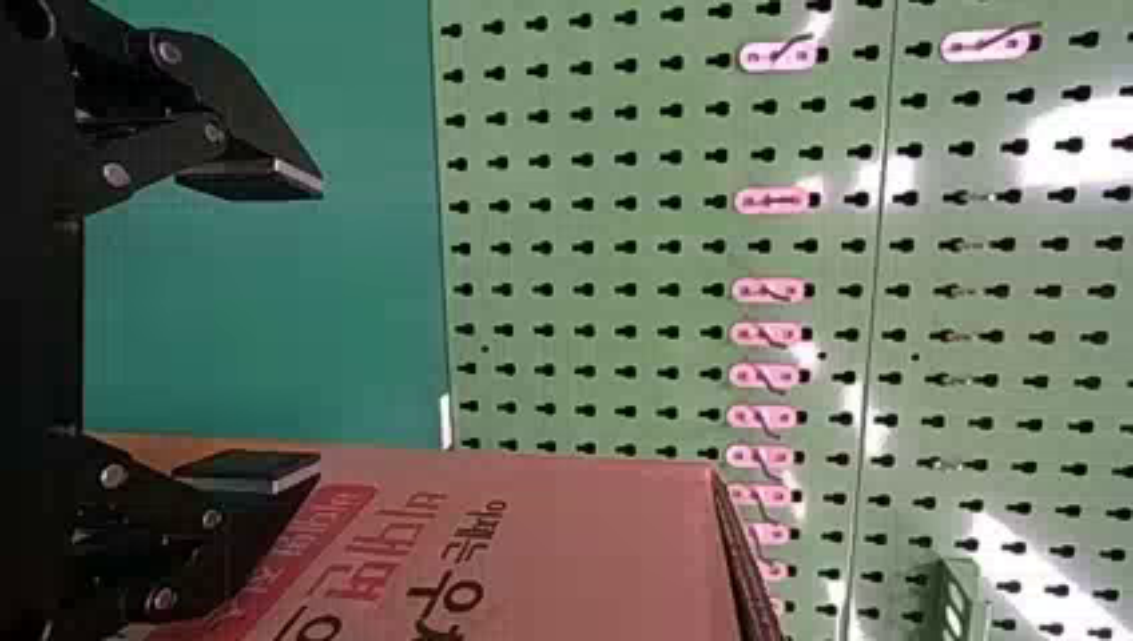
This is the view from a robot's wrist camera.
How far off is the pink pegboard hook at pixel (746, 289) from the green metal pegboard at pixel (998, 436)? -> around 12.7 in
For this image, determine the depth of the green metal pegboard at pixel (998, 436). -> around 25.1 in
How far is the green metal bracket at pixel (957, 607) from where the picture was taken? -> around 24.7 in
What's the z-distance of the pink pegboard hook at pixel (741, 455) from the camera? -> around 27.3 in
